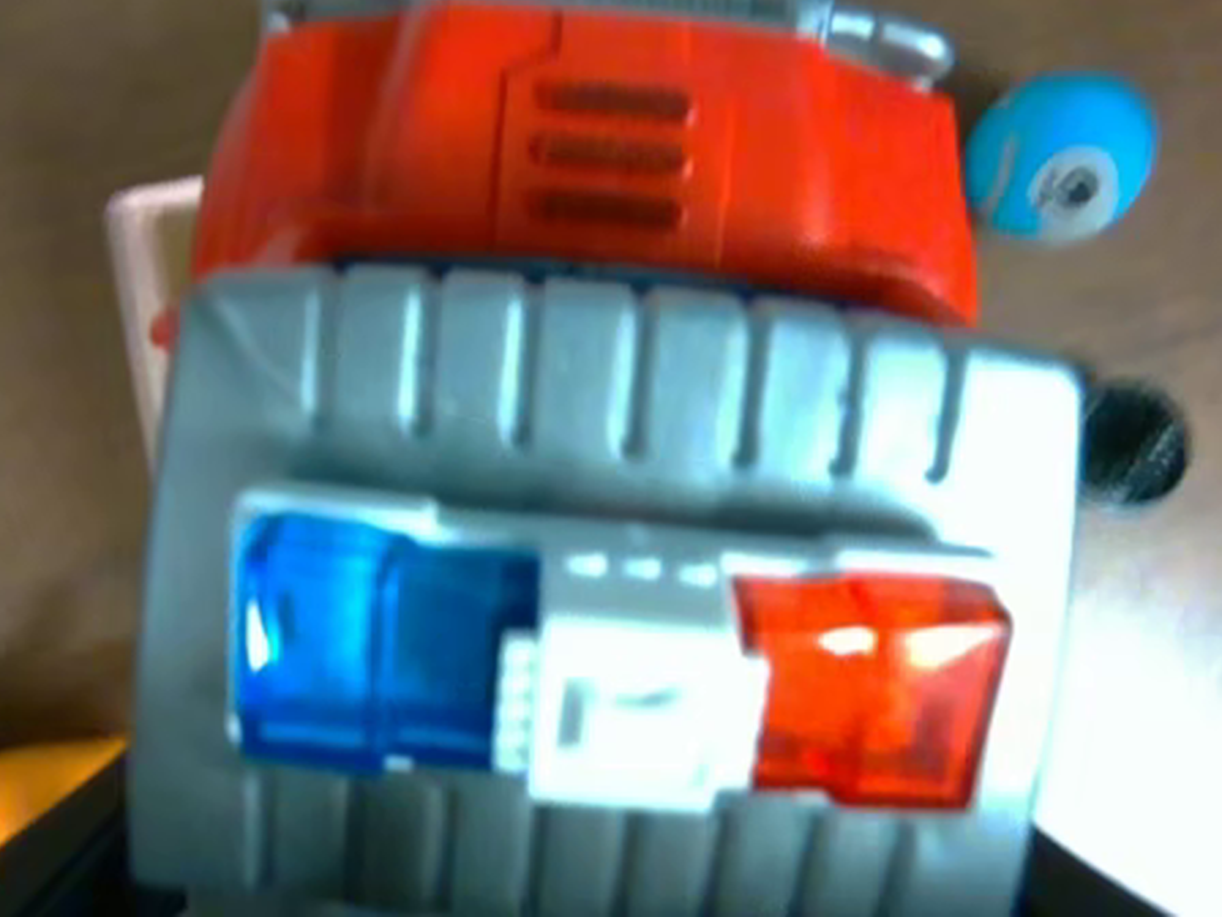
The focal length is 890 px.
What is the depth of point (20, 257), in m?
0.336
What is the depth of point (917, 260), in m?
0.069
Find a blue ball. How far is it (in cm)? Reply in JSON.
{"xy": [1065, 140], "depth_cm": 30.0}
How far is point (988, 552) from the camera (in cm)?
5.9
